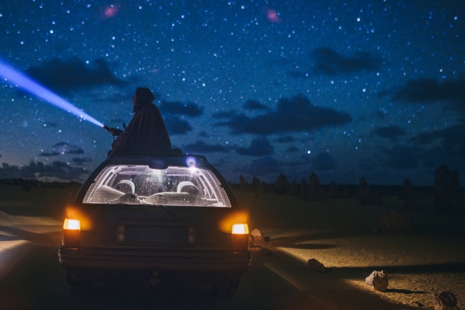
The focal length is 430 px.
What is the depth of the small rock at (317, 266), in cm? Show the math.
Endpoints: (307, 261), (327, 270)
Actual span ≈ 38.5 cm
Span in pixels = sqrt((327 - 307)^2 + (270 - 261)^2) = 22 px
Distance = focal length * actual span / span in pixels = 430 * 38.5 / 22 = 752.5 cm
